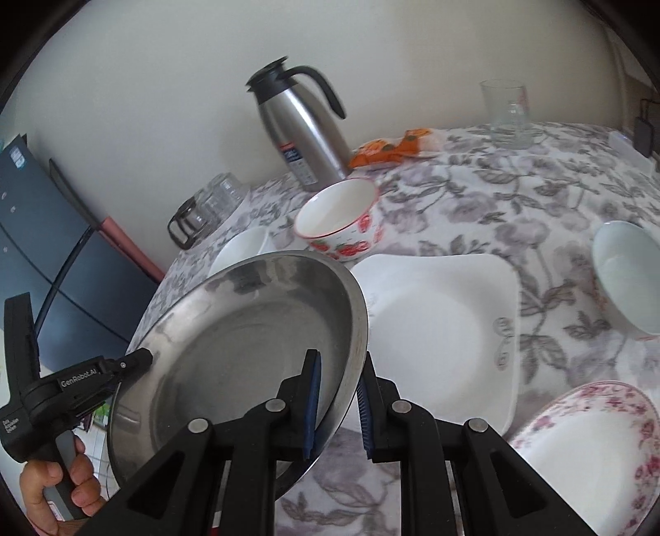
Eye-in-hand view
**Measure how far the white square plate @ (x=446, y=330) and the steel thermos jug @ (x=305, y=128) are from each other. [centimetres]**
39.6 centimetres.

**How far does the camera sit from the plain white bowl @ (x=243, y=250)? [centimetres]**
38.9 centimetres.

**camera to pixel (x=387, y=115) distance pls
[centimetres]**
45.9 centimetres.

